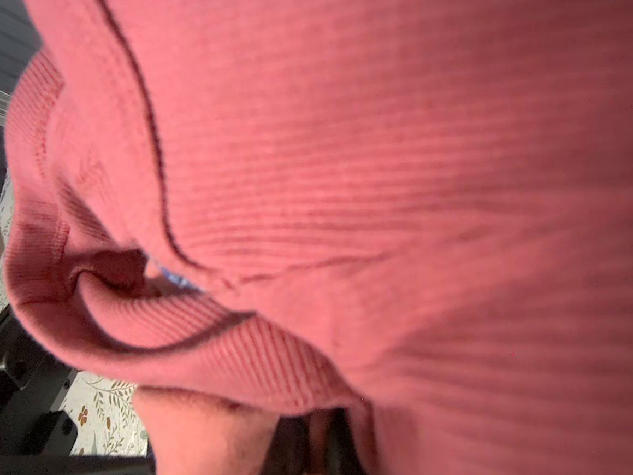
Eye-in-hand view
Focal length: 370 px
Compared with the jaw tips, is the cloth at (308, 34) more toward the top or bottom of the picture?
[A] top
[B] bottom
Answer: A
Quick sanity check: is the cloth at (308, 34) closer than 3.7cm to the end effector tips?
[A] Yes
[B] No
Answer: B
